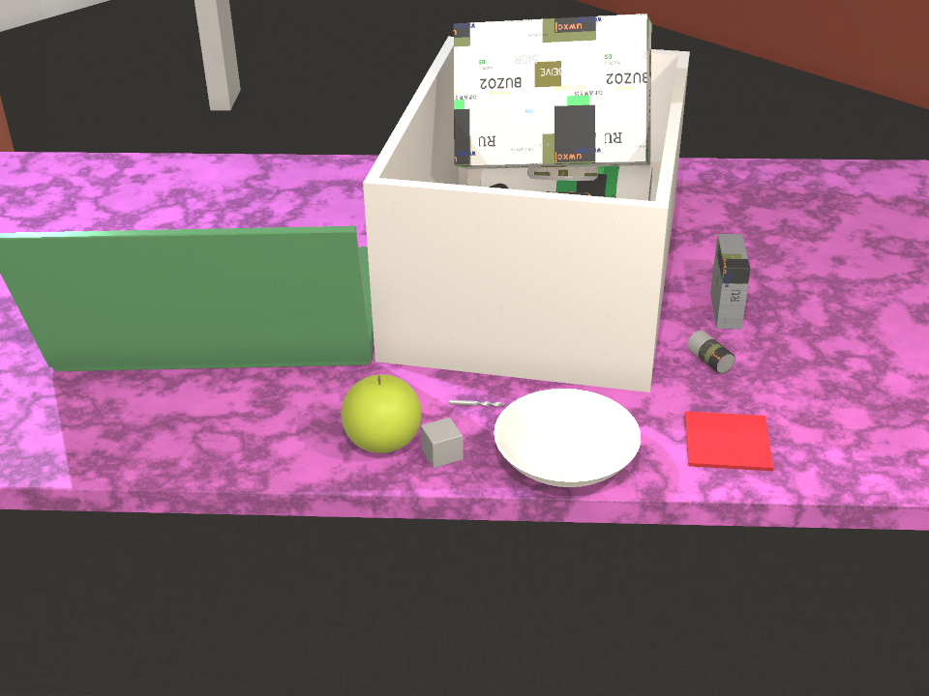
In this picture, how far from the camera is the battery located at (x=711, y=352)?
about 4.2ft
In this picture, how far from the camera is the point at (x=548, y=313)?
about 4.1ft
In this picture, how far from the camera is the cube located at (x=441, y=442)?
about 3.8ft
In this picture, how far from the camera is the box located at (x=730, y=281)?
about 4.4ft
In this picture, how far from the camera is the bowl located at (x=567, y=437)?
about 4.0ft
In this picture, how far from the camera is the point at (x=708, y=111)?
about 12.3ft
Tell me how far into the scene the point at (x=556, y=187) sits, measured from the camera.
about 4.9ft
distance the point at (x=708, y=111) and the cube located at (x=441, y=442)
about 9.3ft
